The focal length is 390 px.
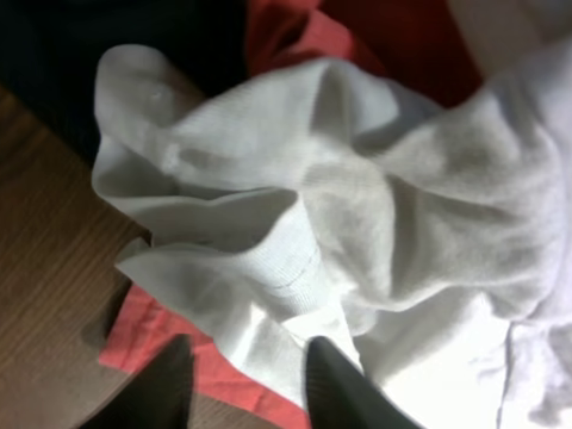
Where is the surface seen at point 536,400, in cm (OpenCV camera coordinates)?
(9.0, 6.8, 14.8)

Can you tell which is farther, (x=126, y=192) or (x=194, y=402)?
(x=194, y=402)

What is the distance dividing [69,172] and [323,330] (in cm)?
8.9

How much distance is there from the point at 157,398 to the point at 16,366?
120mm

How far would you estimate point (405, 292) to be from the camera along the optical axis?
8.7 centimetres

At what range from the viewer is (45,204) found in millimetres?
117

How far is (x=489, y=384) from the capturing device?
0.143 m

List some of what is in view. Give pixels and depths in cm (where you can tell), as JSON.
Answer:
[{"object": "red garment", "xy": [371, 35]}, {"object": "white T-shirt", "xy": [408, 215], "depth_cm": 7.7}]

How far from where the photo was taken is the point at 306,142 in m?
0.065

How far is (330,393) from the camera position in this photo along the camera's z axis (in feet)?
0.234

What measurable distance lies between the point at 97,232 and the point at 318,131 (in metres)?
0.094

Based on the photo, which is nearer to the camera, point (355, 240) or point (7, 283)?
point (355, 240)

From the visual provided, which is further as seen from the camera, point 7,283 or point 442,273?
point 7,283

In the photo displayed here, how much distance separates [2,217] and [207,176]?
0.291 ft

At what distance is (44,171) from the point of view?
113 mm

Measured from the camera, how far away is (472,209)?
0.068 m

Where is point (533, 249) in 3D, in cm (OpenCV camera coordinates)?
(4.2, 0.6, 7.1)

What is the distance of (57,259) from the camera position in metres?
0.126
